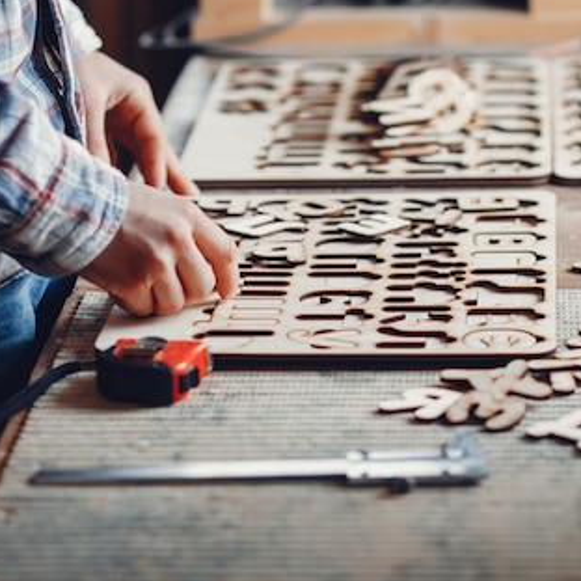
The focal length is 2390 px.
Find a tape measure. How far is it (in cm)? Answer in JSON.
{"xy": [123, 375], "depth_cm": 140.7}
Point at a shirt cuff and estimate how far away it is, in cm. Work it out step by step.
Position in the image: (73, 215)
Edges: (38, 270), (107, 164)
Span in pixels = √((107 - 38)² + (270 - 164)²) = 126 px
Physical span ≈ 7.4 cm
Depth = focal length × physical span / span in pixels = 2390 × 7.4 / 126 = 140.4 cm
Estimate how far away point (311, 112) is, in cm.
195.4
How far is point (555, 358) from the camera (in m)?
1.446
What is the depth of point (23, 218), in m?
1.371
